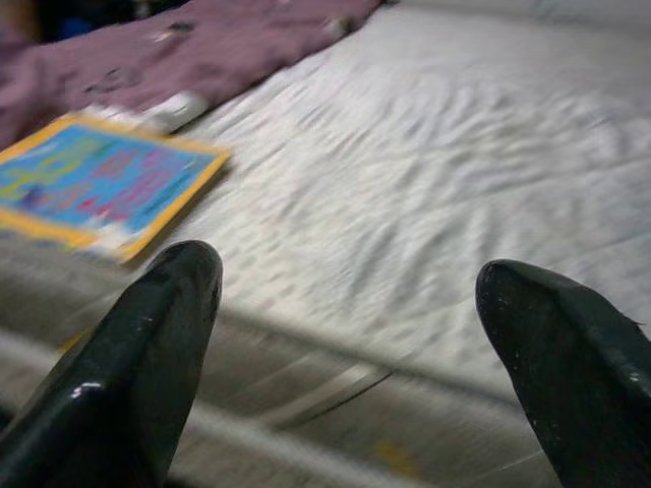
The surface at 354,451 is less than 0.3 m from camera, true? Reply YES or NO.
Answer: YES
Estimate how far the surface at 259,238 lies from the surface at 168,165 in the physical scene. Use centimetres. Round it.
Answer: 13 cm
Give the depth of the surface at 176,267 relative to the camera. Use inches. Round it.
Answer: 3 in
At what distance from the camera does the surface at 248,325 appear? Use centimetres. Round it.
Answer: 25 cm
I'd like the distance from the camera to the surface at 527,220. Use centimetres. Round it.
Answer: 35 cm
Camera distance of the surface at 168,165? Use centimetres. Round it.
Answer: 37 cm
